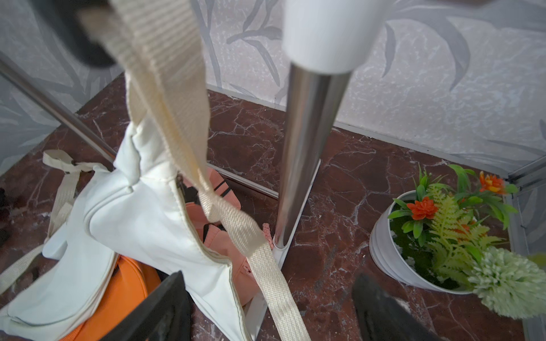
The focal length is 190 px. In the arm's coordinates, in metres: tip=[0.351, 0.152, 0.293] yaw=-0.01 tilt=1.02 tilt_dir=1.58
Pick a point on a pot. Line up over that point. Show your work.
Pot: at (381, 245)
Where the gripper would land: (270, 289)
Offset right in the picture: about 0.169 m
Offset up in the picture: about 0.060 m
Picture right, in the arm's axes = (cos(yaw), sin(yaw)) = (cos(-0.01), sin(-0.01)) = (1.000, -0.010)
Picture up, in the arm's axes = (-sin(yaw), cos(yaw)) = (0.010, 1.000)
Move = offset right * picture right + offset up * picture up = 0.169 * (1.000, -0.010) + 0.060 * (0.010, 1.000) = (0.170, 0.058) m
Target = tip + move = (0.351, 0.152) + (0.170, 0.058) = (0.521, 0.210) m
Length of the move = sqrt(0.170^2 + 0.058^2) = 0.180 m
Lined up to begin with (within 0.02 m)? 0.180 >= 0.02, so no
